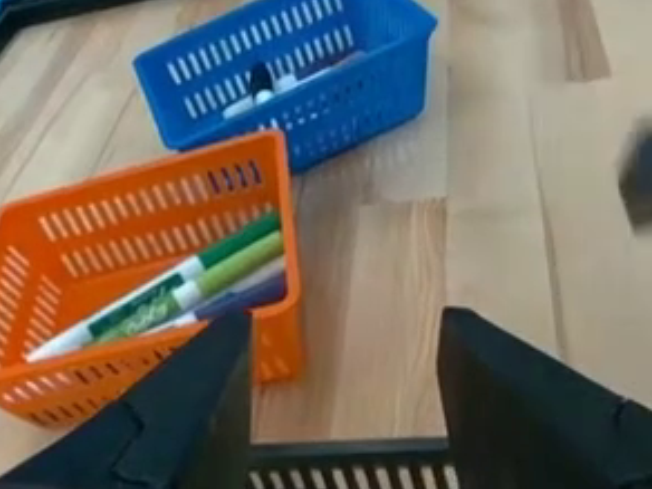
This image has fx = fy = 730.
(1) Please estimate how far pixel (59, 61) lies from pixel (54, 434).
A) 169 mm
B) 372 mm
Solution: B)
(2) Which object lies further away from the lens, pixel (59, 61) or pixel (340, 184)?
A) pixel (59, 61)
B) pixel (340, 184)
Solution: A)
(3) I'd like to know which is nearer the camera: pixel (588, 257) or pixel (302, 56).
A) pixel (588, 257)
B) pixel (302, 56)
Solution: A)
